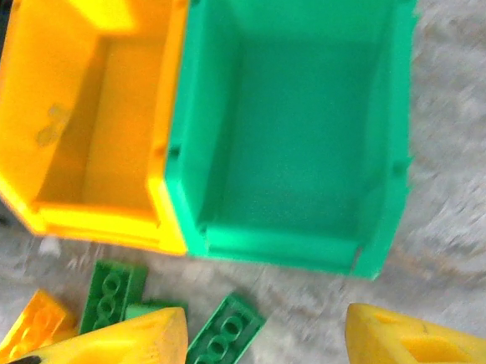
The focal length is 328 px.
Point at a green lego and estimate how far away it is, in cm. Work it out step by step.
Position in the image: (221, 338)
Edge pixels: (200, 330), (239, 359)
Size in the image = √((239 − 200)² + (359 − 330)²) = 49 px
Real size ≈ 3.2 cm
Depth = focal length × real size ÷ size in the image = 328 × 3.2 ÷ 49 = 21.4 cm
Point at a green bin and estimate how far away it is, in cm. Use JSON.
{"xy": [295, 139], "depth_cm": 24.0}
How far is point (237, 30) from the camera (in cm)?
23.8
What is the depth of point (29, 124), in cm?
21.5
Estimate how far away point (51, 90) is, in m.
0.228
